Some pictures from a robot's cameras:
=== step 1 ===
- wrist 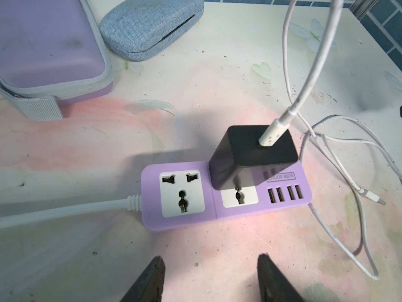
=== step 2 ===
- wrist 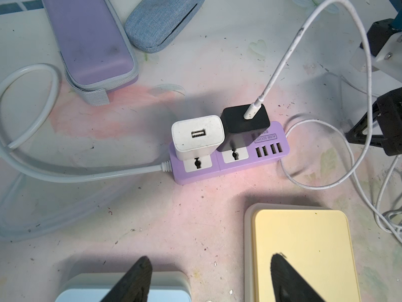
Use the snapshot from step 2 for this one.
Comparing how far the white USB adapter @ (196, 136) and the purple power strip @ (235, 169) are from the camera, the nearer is the white USB adapter.
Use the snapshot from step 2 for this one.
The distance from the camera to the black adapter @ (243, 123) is 16.7 centimeters.
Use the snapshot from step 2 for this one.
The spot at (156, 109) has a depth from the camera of 24.7 centimeters.
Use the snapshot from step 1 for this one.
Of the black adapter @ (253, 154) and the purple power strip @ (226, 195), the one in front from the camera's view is the black adapter.
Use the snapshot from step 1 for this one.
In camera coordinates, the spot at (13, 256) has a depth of 12.1 centimeters.
